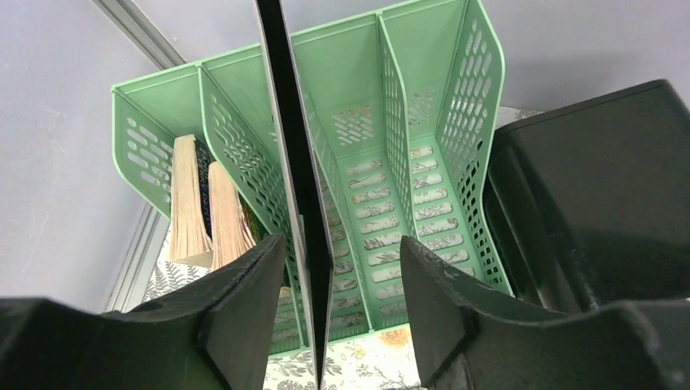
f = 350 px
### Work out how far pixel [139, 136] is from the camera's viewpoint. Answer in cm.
32.2 cm

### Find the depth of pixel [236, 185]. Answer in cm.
31.7 cm

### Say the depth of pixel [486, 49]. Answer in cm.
28.9 cm

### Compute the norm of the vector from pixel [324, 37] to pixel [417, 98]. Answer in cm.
16.9 cm

